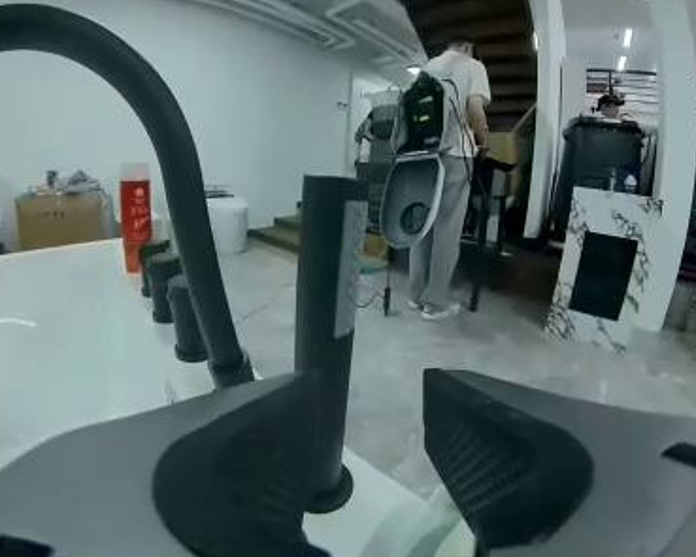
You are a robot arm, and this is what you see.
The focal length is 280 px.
> At what distance from the camera does point (342, 157) appear in m? Format: JSON
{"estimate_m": 5.46}
> How far is point (149, 248) to point (519, 174) in m? Format: JSON
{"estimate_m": 3.18}
> Give the 3D distance separating point (125, 180) and point (478, 321). Use m. Format: JSON
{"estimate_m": 2.22}
> Point (519, 174) and point (149, 248): which one is nearer to the camera? Format: JSON
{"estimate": "point (149, 248)"}
